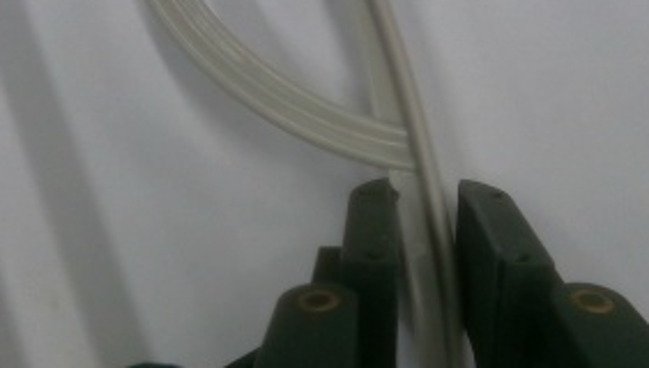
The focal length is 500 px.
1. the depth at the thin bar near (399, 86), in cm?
9.4 centimeters
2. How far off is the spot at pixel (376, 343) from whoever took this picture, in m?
0.068 meters
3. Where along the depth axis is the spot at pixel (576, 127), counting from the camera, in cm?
11.2 centimeters
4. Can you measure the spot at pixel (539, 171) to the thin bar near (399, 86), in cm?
4.2 centimeters
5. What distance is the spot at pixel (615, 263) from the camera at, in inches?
4.1 inches
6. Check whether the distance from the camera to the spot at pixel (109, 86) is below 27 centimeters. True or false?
True
